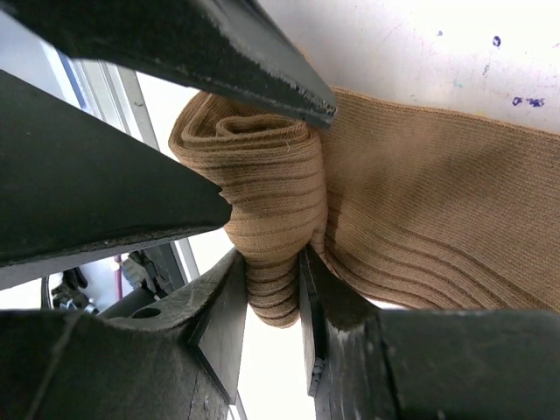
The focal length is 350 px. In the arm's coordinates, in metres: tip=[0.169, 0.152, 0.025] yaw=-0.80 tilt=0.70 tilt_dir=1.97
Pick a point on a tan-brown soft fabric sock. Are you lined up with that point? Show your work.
Tan-brown soft fabric sock: pixel (440, 199)
Where the gripper would land if lowered vertically: (291, 236)
Gap right in the image ≈ 0.056 m
Gap up in the image ≈ 0.043 m
Image right, in the arm's axes = (cos(yaw), sin(yaw)) = (cos(-0.80), sin(-0.80)) = (0.697, -0.717)
Image up, in the arm's axes = (-sin(yaw), cos(yaw)) = (0.717, 0.697)
Move = gap right × image right + gap up × image up = 0.056 × (0.697, -0.717) + 0.043 × (0.717, 0.697) = (0.070, -0.010) m
New position = tip + move = (0.169, 0.152) + (0.070, -0.010) = (0.239, 0.142) m
Length of the move = √(0.070² + (-0.010)²) = 0.071 m
Lined up (within 0.02 m)? 0.071 ≥ 0.02, so no
